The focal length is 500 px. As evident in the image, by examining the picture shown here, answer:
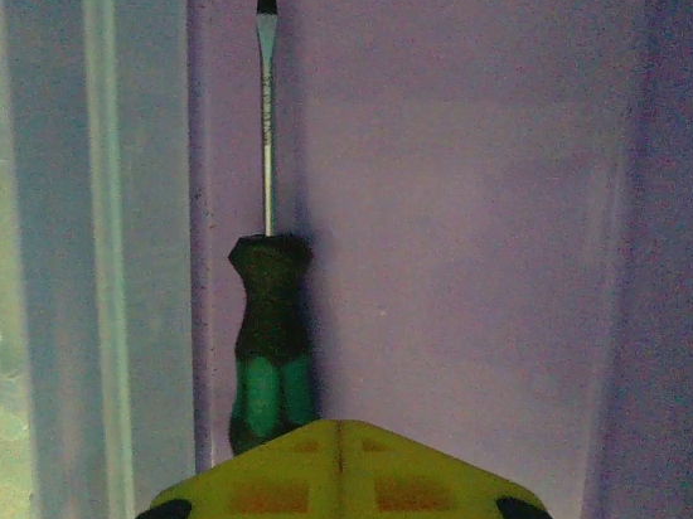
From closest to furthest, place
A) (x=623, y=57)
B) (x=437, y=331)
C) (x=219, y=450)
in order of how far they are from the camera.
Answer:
1. (x=623, y=57)
2. (x=437, y=331)
3. (x=219, y=450)

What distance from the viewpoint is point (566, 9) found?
0.14 metres

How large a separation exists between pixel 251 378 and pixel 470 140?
0.10 m

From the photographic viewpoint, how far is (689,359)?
0.14 m

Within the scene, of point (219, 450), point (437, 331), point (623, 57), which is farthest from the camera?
point (219, 450)

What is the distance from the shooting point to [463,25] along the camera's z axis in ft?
0.48

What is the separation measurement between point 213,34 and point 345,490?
0.16m

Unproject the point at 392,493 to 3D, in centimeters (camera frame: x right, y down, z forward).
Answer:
(0.7, 3.4, 7.1)

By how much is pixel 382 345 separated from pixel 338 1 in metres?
0.11

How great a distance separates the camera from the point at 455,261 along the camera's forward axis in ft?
0.51

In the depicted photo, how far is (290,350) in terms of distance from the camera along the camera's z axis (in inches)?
6.14

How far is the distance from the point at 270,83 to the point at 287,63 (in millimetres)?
20

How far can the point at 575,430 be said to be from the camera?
151mm

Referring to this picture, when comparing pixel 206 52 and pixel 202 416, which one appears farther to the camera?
pixel 202 416

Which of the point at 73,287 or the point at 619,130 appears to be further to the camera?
the point at 73,287

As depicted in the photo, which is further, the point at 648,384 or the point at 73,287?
the point at 73,287

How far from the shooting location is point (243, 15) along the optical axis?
0.551 feet

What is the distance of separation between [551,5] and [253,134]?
0.327ft

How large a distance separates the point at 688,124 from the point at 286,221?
0.12 m

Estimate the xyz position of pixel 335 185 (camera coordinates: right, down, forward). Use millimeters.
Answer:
(-4, -25, 166)

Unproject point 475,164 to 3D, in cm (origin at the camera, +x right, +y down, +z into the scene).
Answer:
(3.9, -2.9, 15.0)

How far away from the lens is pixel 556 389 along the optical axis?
0.15 m

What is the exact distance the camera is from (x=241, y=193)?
17.8 centimetres
